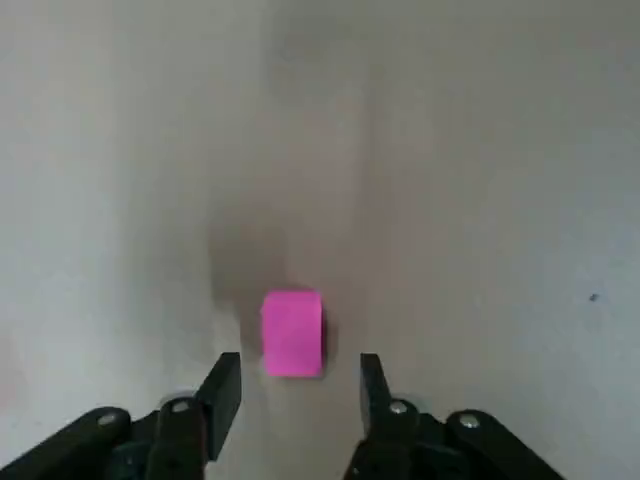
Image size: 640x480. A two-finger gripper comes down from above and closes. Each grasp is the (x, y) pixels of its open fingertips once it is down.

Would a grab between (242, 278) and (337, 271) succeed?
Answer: No

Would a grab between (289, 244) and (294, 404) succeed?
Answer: Yes

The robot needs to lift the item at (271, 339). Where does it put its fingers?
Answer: [[242, 328], [347, 328]]

